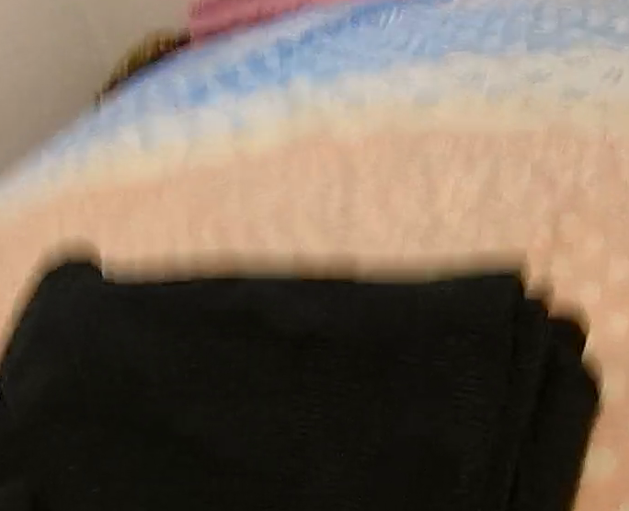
The camera sees pixel (x=617, y=486) at a depth of 5.3 inches.
From where the picture was taken, pixel (x=86, y=125) is about 44.6 inches away.
Seen from the camera, pixel (x=394, y=156) lies further off than pixel (x=486, y=459) by about 10.3 inches.
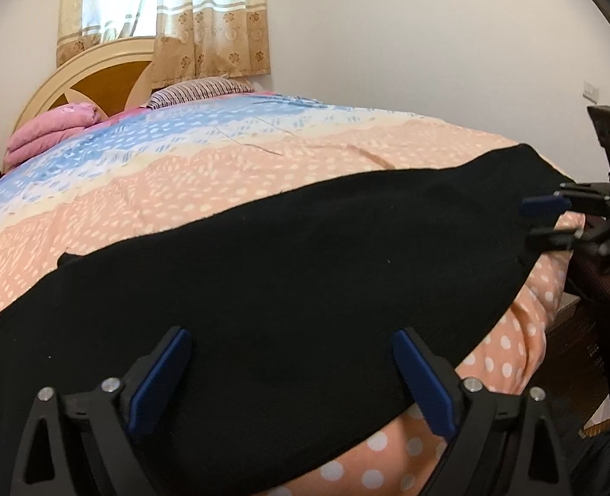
The camera sees pixel (x=279, y=460) at a depth of 3.0 inches.
From where the picture was taken, pixel (x=467, y=116) is about 41.6 inches away.
Seen from the camera, pixel (x=133, y=57) lies further off than pixel (x=190, y=474) by about 39.6 inches.
